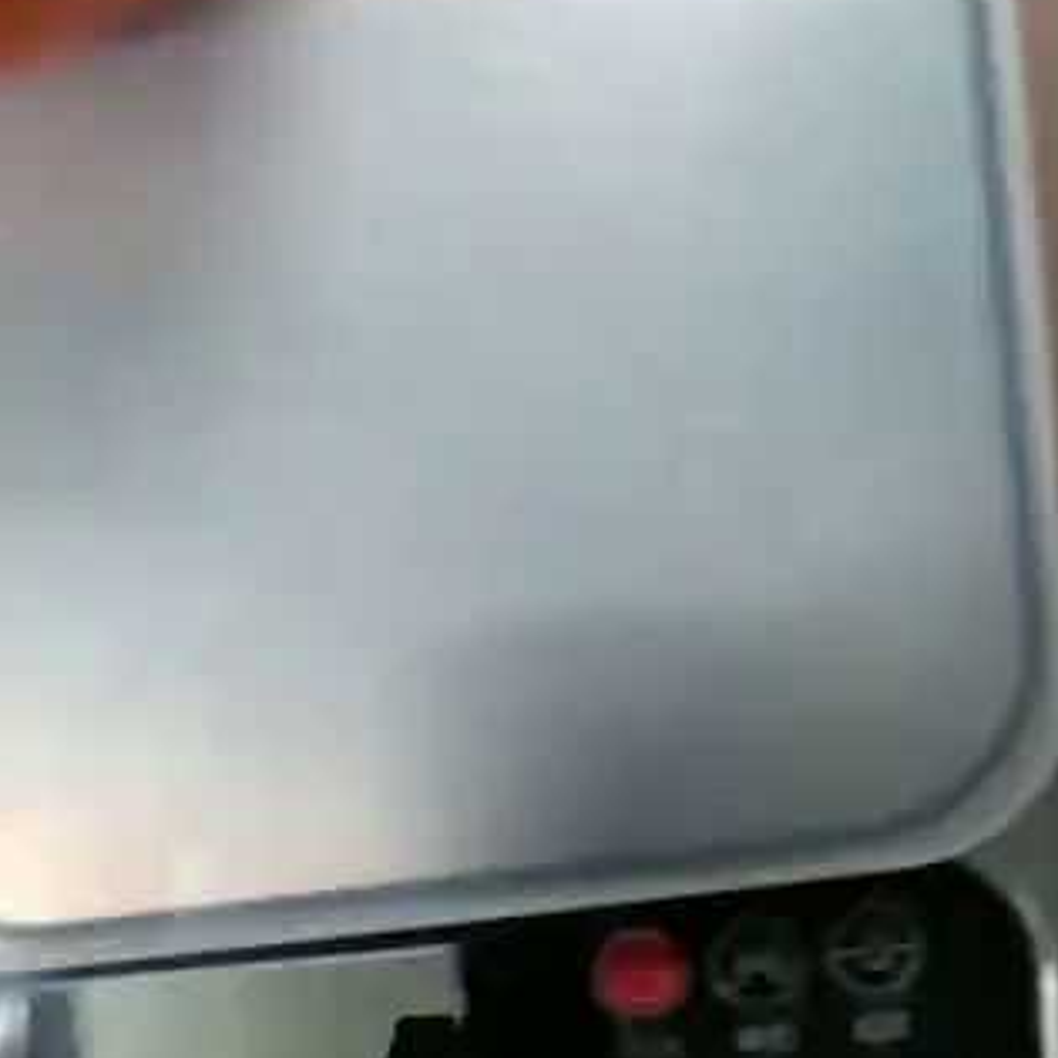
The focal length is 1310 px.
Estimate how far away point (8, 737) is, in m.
0.149
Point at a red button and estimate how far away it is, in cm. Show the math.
Location: (639, 975)
Opposite edges: (592, 974), (693, 974)
Apparent size = 693 − 592 = 101 px
Real size ≈ 1.3 cm
Depth = focal length × real size ÷ apparent size = 1310 × 1.3 ÷ 101 = 16.9 cm
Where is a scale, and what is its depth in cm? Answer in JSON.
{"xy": [394, 461], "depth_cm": 14.3}
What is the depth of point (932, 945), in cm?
16.4
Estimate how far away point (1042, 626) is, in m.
0.142
